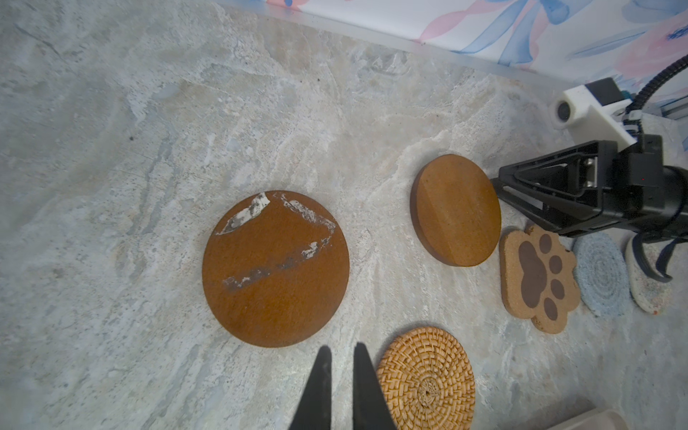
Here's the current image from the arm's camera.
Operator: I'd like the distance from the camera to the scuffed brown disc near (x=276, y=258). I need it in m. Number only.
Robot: 0.185
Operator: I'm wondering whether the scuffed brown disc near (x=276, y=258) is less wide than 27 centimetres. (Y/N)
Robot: Y
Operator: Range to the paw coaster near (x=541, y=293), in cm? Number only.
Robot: 27.2
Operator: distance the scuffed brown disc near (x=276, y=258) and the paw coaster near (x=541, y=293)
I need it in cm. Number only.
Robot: 29.5
